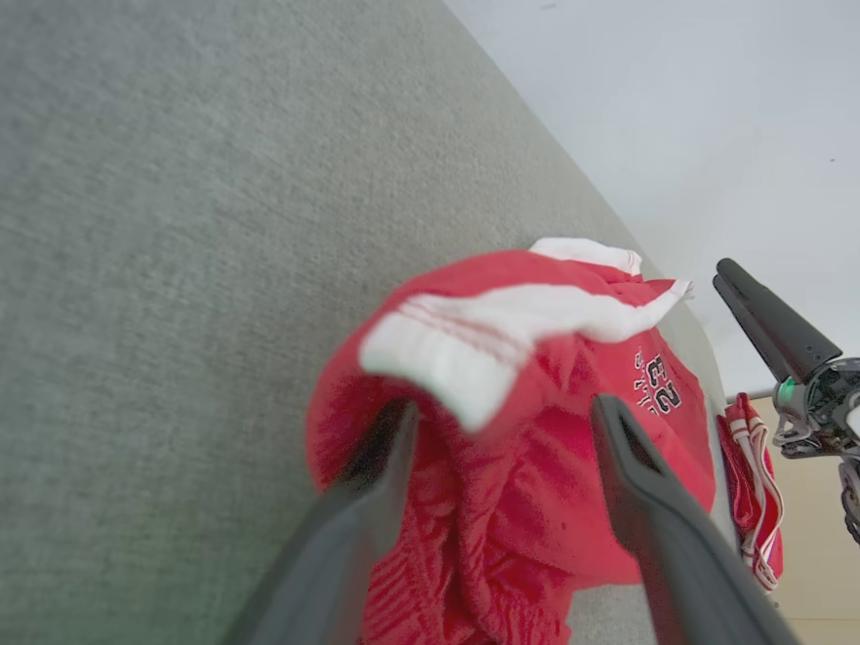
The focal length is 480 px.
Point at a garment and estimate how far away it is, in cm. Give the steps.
Pixel: (755, 496)
Edge pixels: (730, 496), (777, 488)
Size in pixels = sqrt((777 - 730)**2 + (496 - 488)**2) = 48 px
Physical size ~ 4.4 cm
Distance = focal length * physical size / size in pixels = 480 * 4.4 / 48 = 44.0 cm
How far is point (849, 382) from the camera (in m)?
0.250
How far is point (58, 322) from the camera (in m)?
0.081
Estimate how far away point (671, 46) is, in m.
0.482
